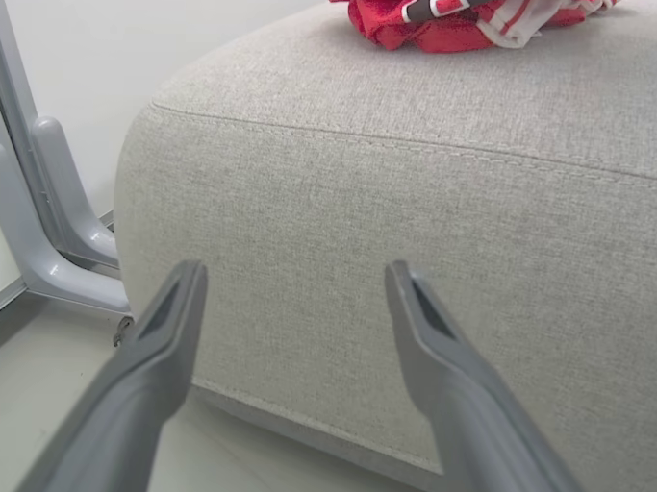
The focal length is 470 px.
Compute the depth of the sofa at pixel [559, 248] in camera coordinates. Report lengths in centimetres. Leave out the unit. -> 22.0
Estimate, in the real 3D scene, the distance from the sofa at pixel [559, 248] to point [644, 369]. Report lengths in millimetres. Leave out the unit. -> 71
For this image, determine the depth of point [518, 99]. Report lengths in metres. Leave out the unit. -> 0.244
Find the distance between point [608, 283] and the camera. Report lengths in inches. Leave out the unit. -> 8.5
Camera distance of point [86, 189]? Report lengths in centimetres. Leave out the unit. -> 62.0
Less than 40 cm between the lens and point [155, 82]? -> no
